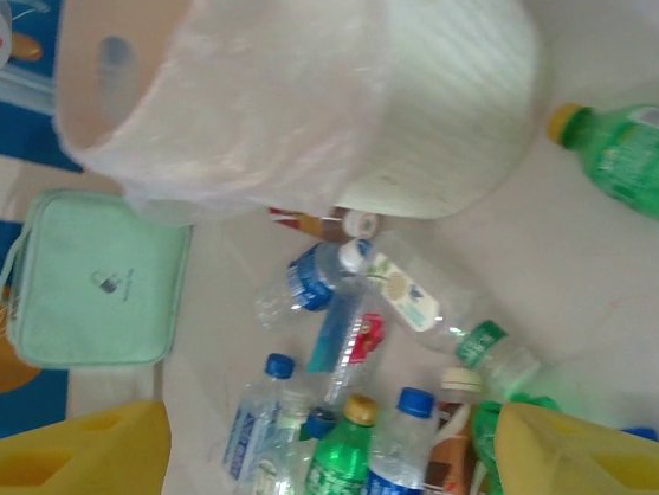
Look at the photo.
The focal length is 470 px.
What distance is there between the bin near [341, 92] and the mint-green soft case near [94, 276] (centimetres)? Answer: 58.9 cm
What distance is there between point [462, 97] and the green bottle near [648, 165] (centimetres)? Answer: 11.5 cm
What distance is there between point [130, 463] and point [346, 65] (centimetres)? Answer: 17.7 cm
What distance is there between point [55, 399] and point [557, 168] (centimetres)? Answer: 77.2 cm
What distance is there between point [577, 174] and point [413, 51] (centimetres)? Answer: 18.4 cm
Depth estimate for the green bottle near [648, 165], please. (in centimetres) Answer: 26.8 cm
